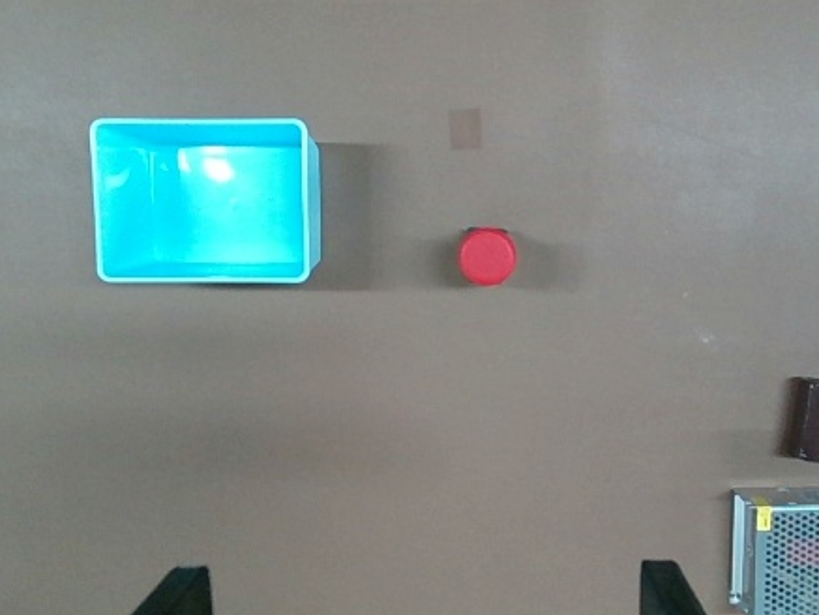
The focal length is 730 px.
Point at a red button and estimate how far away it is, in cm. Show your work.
Position in the image: (490, 250)
Endpoints: (488, 227), (488, 285)
Apparent span = 285 - 227 = 58 px
Actual span ~ 3.9 cm
Depth = focal length * actual span / apparent span = 730 * 3.9 / 58 = 49.1 cm
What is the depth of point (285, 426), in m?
0.571
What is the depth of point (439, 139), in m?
0.548
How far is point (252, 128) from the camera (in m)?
0.494
